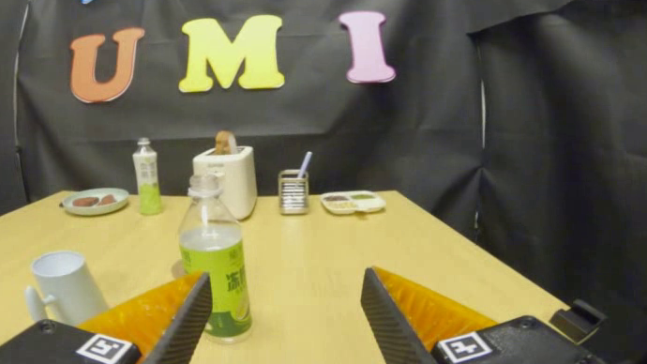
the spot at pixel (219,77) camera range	34 inches
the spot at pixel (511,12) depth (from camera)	25 inches
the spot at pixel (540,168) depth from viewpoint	28 inches
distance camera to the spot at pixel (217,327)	10 inches
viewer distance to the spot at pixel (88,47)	29 inches
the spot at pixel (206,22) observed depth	33 inches
